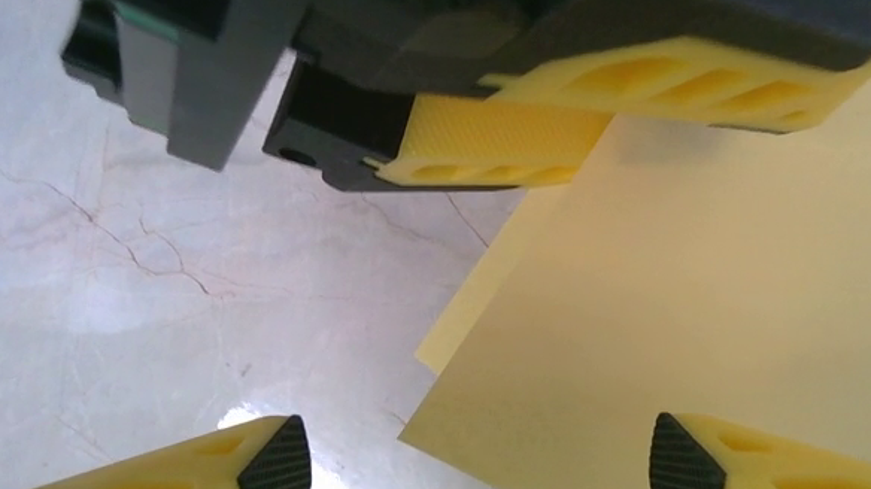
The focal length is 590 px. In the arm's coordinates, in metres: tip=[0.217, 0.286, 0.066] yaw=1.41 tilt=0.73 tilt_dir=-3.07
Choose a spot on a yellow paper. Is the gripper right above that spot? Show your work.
Yellow paper: pixel (753, 281)
Where the gripper would land: (523, 420)
Gap right in the image ≈ 0.058 m
Gap up in the image ≈ 0.032 m
Image right, in the arm's axes = (cos(yaw), sin(yaw)) = (cos(1.41), sin(1.41)) = (0.160, 0.987)
Image up, in the arm's axes = (-sin(yaw), cos(yaw)) = (-0.987, 0.160)
Move = gap right * image right + gap up * image up = 0.058 * (0.160, 0.987) + 0.032 * (-0.987, 0.160) = (-0.022, 0.062) m
Goal = tip + move = (0.217, 0.286) + (-0.022, 0.062) = (0.195, 0.348) m
Distance to move = sqrt((-0.022)^2 + 0.062^2) = 0.066 m
Lined up (within 0.02 m)? 0.066 >= 0.02, so no
